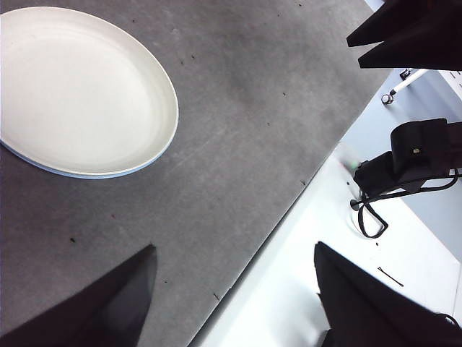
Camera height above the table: 34.4 cm
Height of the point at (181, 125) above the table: 0.0 cm
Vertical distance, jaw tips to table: 23.7 cm
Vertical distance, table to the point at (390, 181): 6.8 cm
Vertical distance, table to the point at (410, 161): 11.3 cm
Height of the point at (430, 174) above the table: 12.6 cm
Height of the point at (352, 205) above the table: 0.0 cm
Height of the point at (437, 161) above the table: 14.3 cm
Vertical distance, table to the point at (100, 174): 1.8 cm
